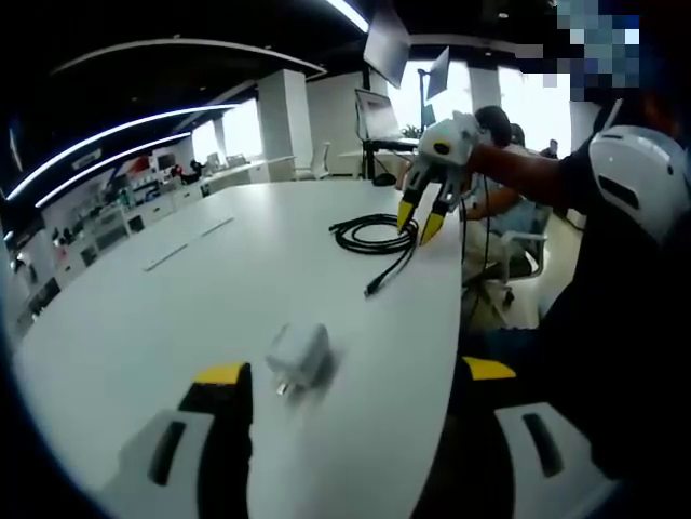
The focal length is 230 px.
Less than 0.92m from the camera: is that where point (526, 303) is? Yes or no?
No.

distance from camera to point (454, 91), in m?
About 3.154m.

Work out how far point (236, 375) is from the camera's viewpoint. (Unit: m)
About 0.086m.

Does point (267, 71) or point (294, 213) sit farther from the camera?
Point (267, 71).

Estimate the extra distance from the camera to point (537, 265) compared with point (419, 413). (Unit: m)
About 0.736m.

